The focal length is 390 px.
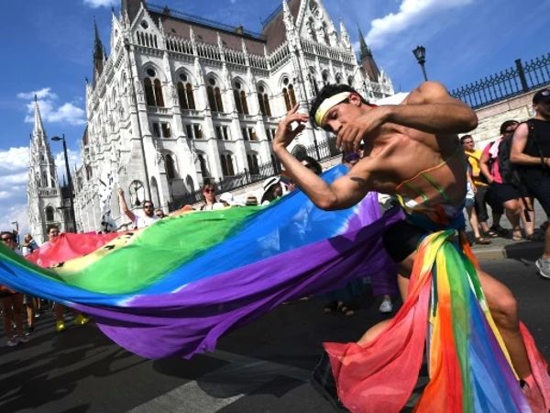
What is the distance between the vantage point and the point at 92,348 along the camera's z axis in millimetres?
5490

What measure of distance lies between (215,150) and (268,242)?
1561 inches

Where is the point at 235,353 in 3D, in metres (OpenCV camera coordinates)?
(-0.44, 1.57, 4.16)

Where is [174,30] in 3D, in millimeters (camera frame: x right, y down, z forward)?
(-12016, -20909, 45296)

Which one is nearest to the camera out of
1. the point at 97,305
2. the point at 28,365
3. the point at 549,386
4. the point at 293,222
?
the point at 549,386

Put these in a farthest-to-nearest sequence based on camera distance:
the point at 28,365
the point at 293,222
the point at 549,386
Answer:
the point at 28,365, the point at 293,222, the point at 549,386

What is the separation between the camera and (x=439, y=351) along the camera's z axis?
1.94 m

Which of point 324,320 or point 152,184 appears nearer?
point 324,320

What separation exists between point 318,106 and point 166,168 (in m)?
37.9

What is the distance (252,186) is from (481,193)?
16088 millimetres

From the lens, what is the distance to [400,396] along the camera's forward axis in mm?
1986

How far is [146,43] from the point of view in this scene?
3995 centimetres

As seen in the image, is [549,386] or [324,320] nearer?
[549,386]

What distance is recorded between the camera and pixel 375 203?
11.9 feet

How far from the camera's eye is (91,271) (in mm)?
3612

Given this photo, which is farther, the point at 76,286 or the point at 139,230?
the point at 139,230

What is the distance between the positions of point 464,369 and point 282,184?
4.61 meters

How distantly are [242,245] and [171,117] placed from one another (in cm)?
3959

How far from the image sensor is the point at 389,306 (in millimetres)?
4831

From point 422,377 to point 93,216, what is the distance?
56902 millimetres

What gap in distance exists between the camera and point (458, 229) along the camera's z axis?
2310 millimetres

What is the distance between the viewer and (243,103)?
4753 centimetres

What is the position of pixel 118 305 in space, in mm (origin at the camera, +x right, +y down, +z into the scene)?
(-1181, 744, 2817)
